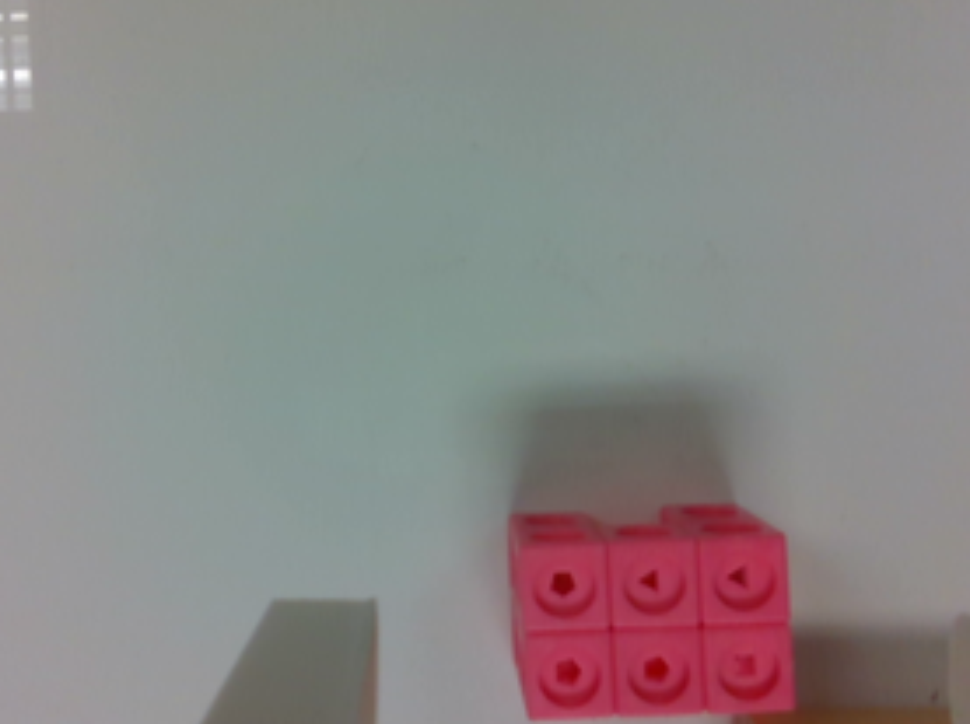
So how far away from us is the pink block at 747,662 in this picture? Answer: about 23.8 cm
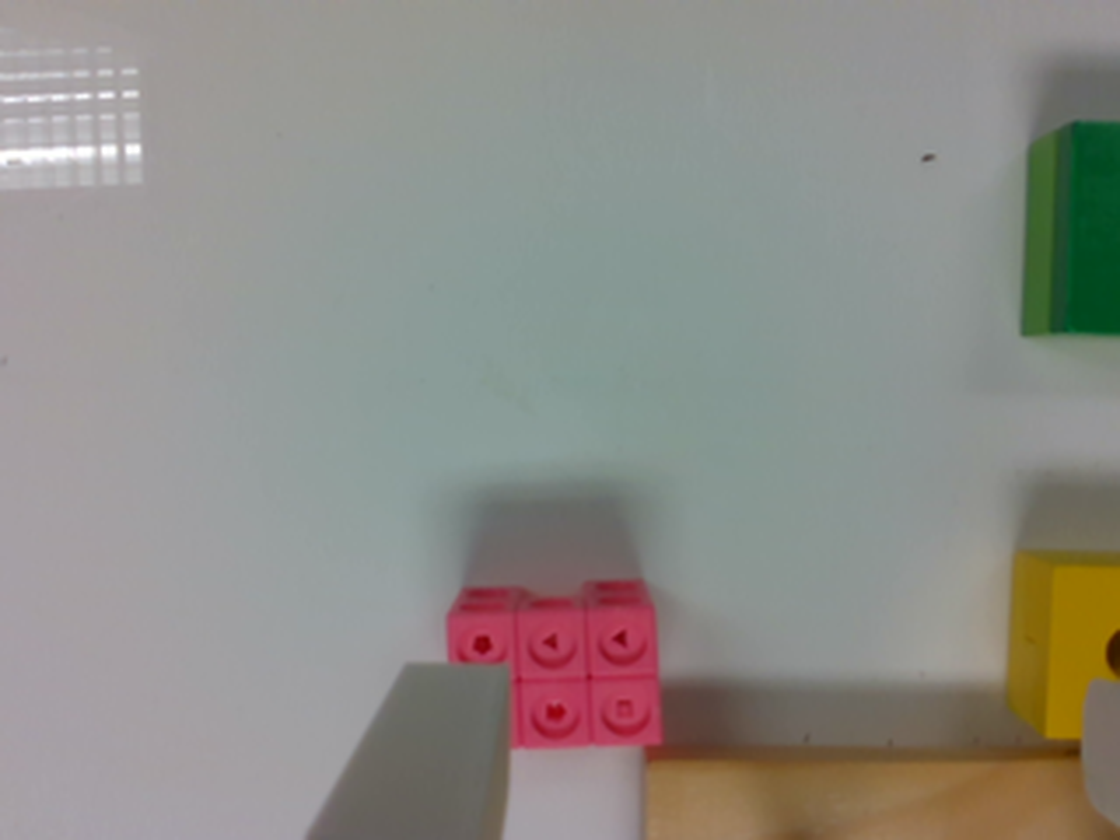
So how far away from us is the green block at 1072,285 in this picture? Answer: about 30.3 cm
